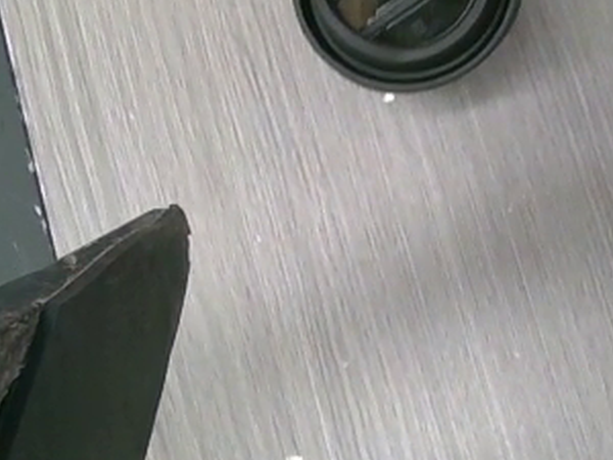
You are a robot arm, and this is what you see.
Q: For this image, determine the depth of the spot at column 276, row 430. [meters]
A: 0.419 m
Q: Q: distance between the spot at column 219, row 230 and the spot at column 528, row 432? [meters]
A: 0.183 m
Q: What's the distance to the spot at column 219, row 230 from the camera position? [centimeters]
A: 42.1 cm
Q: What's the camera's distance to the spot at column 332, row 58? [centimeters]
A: 30.6 cm
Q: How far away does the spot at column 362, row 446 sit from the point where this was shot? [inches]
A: 16.1 in
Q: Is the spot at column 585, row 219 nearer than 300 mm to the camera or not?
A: No
